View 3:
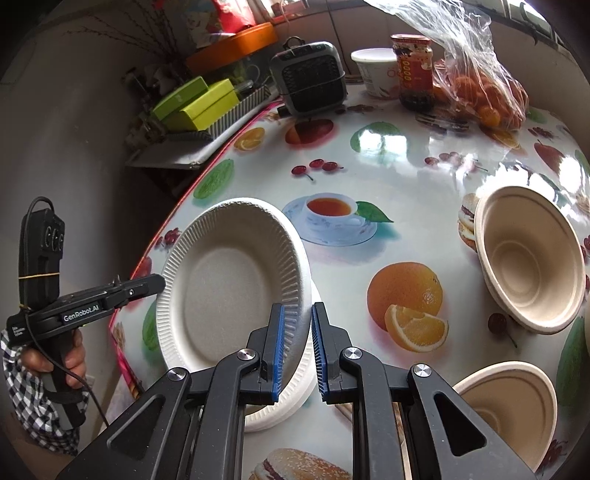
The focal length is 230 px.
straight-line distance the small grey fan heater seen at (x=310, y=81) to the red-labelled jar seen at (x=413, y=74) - 16.9 cm.
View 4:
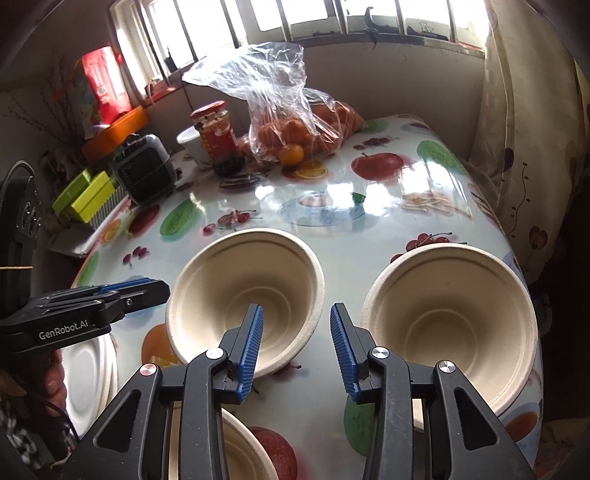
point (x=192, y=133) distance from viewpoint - 38.6 cm.
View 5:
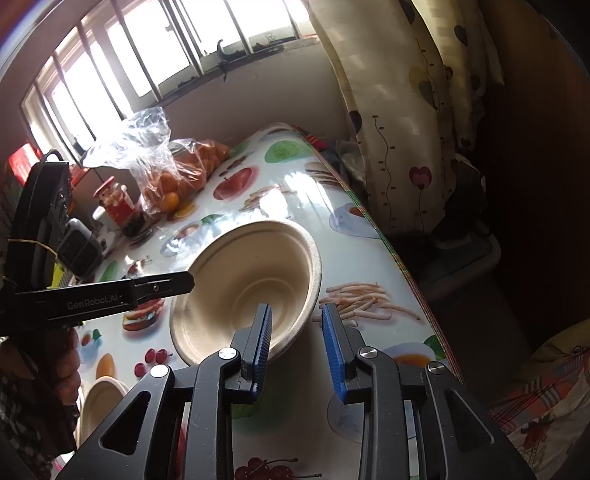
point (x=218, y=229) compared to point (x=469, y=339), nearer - Point (x=218, y=229).
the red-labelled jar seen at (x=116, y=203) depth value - 36.1 cm.
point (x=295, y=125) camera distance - 56.4 cm.
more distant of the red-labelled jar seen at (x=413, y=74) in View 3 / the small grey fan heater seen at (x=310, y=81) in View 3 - The small grey fan heater.
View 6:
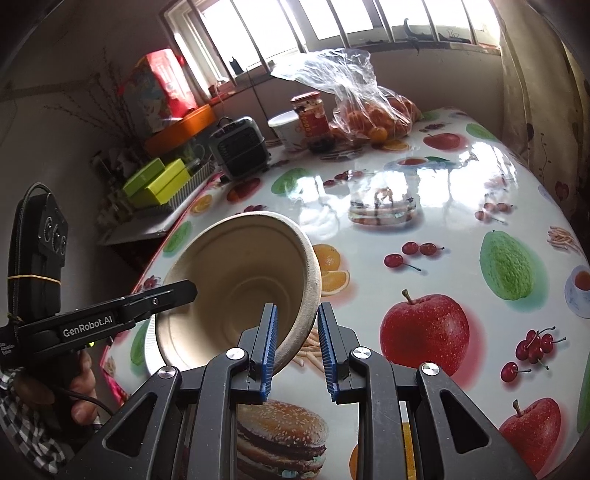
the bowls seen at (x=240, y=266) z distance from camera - 18.9 cm.
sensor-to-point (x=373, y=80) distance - 39.5 cm.
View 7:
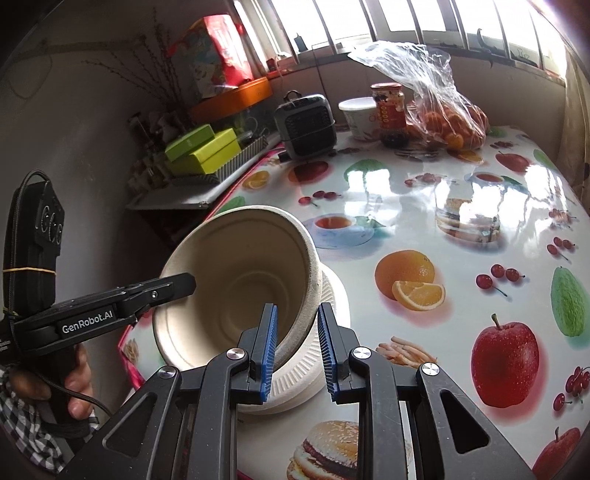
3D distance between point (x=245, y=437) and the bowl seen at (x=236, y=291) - 13.9 cm.
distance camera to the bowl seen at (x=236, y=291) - 19.0 cm.
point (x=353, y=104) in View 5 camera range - 32.4 cm.
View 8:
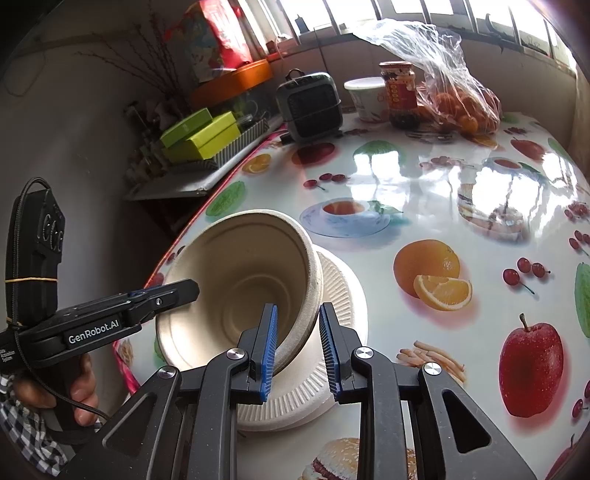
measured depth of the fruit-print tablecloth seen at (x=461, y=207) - 20.4 cm.
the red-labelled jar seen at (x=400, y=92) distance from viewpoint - 30.1 cm.
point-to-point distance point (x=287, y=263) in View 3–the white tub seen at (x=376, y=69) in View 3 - 38.2 cm.
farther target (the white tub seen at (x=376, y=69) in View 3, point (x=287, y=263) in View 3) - The white tub seen at (x=376, y=69) in View 3.
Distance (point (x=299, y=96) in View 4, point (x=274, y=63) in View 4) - 9.7 cm.
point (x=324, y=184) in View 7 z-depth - 38.0 cm.
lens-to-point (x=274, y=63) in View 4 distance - 31.7 cm.
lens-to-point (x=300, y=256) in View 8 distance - 15.0 cm.
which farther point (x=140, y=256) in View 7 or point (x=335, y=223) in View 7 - Point (x=140, y=256) in View 7.
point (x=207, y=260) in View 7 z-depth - 18.4 cm.
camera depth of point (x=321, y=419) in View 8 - 13.3 cm.
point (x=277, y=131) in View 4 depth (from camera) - 33.0 cm.
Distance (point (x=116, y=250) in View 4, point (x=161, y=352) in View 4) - 27.3 cm.
